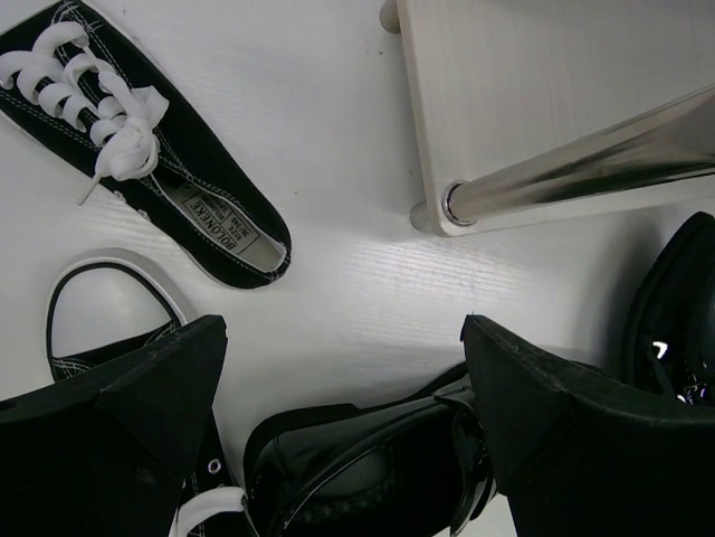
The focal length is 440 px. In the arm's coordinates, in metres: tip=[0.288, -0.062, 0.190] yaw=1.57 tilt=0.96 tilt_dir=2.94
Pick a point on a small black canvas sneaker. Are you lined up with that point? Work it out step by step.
Small black canvas sneaker: at (80, 88)
Going straight down, the gripper lands at: (288, 307)
Offset right in the image ~ -0.119 m
Offset up in the image ~ 0.122 m
Image right, in the arm's axes = (cos(yaw), sin(yaw)) = (cos(1.57), sin(1.57)) = (0.001, 1.000)
Image up, in the arm's axes = (-sin(yaw), cos(yaw)) = (-1.000, 0.001)
Move = offset right * image right + offset up * image up = -0.119 * (0.001, 1.000) + 0.122 * (-1.000, 0.001) = (-0.122, -0.119) m
Target = tip + move = (0.288, -0.062) + (-0.122, -0.119) = (0.166, -0.181) m
Length of the move = sqrt((-0.122)**2 + (-0.119)**2) = 0.170 m
Lined up (within 0.02 m)? 0.170 >= 0.02, so no
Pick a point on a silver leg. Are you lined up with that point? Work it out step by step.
Silver leg: at (385, 19)
Going straight down, the gripper lands at: (288, 307)
Offset right in the image ~ 0.072 m
Offset up in the image ~ 0.218 m
Image right, in the arm's axes = (cos(yaw), sin(yaw)) = (cos(1.57), sin(1.57)) = (0.001, 1.000)
Image up, in the arm's axes = (-sin(yaw), cos(yaw)) = (-1.000, 0.001)
Move = offset right * image right + offset up * image up = 0.072 * (0.001, 1.000) + 0.218 * (-1.000, 0.001) = (-0.218, 0.072) m
Target = tip + move = (0.288, -0.062) + (-0.218, 0.072) = (0.070, 0.010) m
Length of the move = sqrt((-0.218)**2 + 0.072**2) = 0.230 m
Lined up (within 0.02 m)? 0.230 >= 0.02, so no
